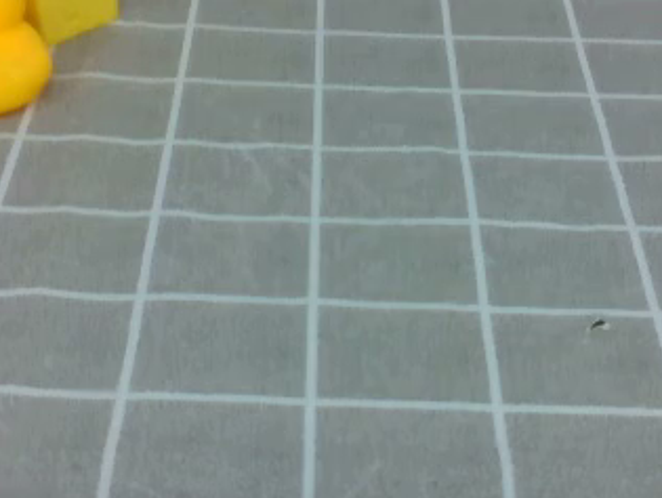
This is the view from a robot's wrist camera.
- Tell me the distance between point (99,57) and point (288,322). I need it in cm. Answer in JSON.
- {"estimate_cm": 16.1}
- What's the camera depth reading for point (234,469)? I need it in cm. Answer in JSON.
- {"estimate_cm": 31.9}
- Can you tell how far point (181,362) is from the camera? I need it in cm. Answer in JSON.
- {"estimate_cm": 34.8}
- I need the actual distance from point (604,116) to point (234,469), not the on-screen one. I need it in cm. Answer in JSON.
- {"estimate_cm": 21.3}
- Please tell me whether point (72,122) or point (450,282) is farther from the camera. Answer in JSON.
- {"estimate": "point (72,122)"}
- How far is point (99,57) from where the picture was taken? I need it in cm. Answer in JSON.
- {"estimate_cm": 47.4}
